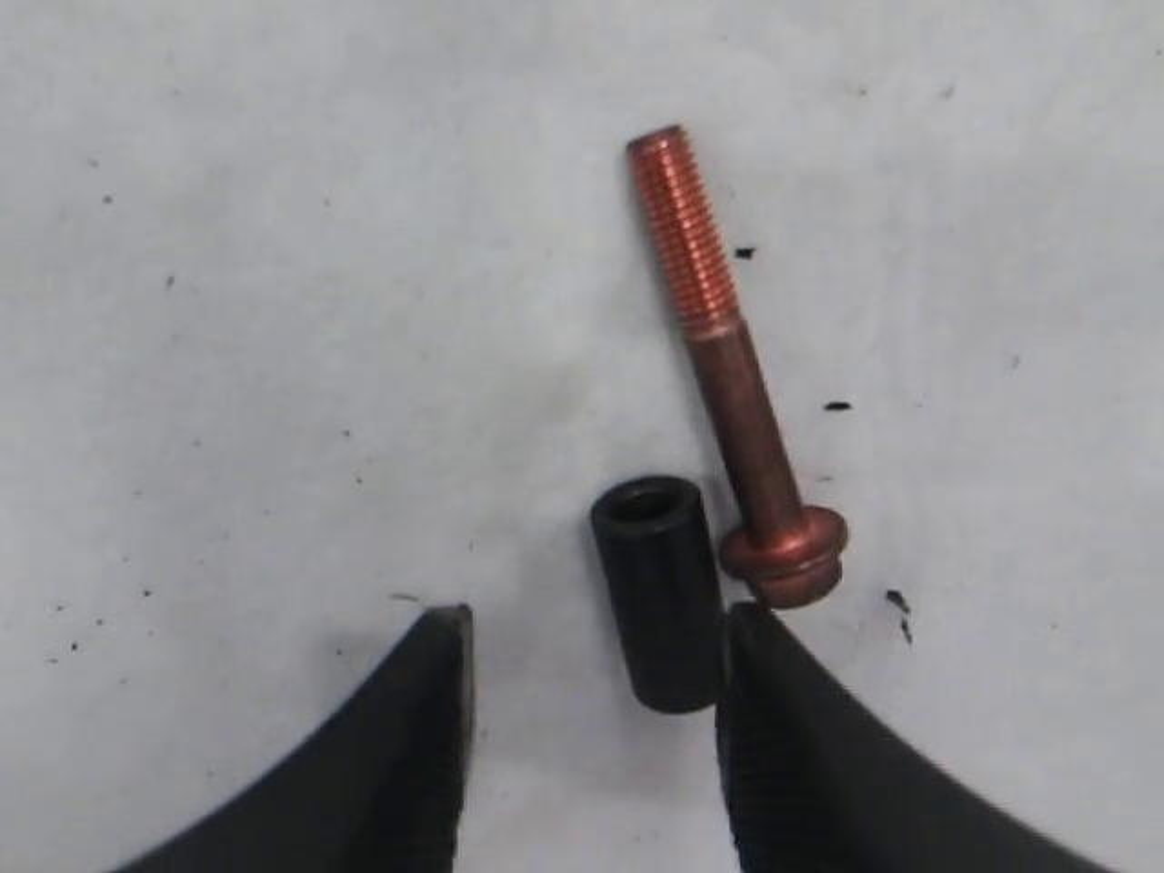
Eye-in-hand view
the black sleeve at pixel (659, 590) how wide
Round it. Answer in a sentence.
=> The breadth of the black sleeve at pixel (659, 590) is about 0.02 m.
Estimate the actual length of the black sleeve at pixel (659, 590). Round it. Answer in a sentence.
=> Judging from the image, the black sleeve at pixel (659, 590) is about 0.04 m long.
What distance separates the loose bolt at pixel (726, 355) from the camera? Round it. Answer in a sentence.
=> Looking through the camera, the loose bolt at pixel (726, 355) is about 0.13 m away.
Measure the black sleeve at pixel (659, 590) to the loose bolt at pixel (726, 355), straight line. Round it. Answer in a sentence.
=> distance from the black sleeve at pixel (659, 590) to the loose bolt at pixel (726, 355) is roughly 0.04 m
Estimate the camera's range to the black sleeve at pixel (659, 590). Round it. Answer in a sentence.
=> The black sleeve at pixel (659, 590) is at a depth of 0.14 m.
